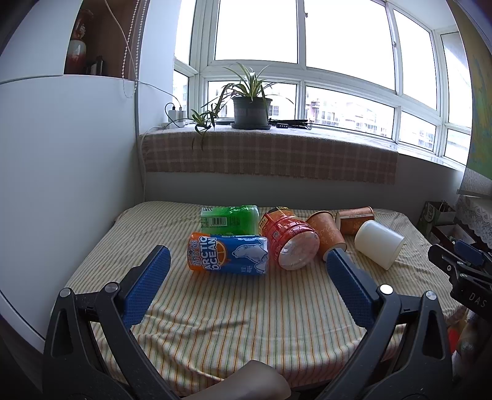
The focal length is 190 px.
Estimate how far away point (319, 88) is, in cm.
112.2
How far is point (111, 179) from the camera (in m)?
0.441
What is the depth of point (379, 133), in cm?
120.6
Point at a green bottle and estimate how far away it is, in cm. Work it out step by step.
Location: (241, 220)
Opposite edges: (200, 220), (259, 219)
Apparent size = sqrt((259 - 200)^2 + (220 - 219)^2) = 59 px
Physical size ≈ 11.4 cm
Depth = focal length * physical size / apparent size = 190 * 11.4 / 59 = 36.7 cm
